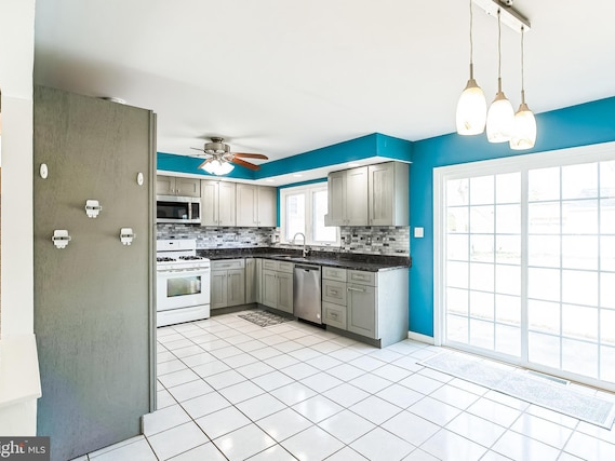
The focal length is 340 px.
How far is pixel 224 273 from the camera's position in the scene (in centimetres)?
549

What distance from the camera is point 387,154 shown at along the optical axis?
12.8ft

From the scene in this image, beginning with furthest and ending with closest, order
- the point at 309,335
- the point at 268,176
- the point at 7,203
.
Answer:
the point at 268,176
the point at 309,335
the point at 7,203

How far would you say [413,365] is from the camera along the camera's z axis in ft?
11.1

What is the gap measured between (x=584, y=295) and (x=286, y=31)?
3242 millimetres

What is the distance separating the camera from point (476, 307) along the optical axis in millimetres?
3676

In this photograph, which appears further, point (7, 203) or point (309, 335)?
point (309, 335)

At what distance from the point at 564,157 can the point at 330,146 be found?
2.54 meters

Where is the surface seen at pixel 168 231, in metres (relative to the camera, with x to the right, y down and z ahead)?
(-2.21, 0.02, 5.49)

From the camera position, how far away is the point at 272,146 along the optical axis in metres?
4.54

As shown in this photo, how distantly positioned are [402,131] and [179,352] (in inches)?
137

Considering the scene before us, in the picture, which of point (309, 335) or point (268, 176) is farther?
point (268, 176)

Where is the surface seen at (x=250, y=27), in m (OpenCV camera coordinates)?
(-0.31, -1.12, 1.88)

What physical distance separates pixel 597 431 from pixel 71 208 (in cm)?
369

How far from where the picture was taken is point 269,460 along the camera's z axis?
2.04 meters

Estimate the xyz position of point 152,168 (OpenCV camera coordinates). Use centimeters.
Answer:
(-106, -42, 238)

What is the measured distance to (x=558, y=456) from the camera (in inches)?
78.6

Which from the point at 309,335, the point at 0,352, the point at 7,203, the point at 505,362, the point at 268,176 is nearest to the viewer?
the point at 0,352

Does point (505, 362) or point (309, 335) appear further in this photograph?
point (309, 335)

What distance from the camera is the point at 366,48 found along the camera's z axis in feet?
6.77

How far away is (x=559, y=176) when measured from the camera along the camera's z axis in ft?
10.0

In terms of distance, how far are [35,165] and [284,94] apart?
1.76 metres

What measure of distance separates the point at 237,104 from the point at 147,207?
4.21ft
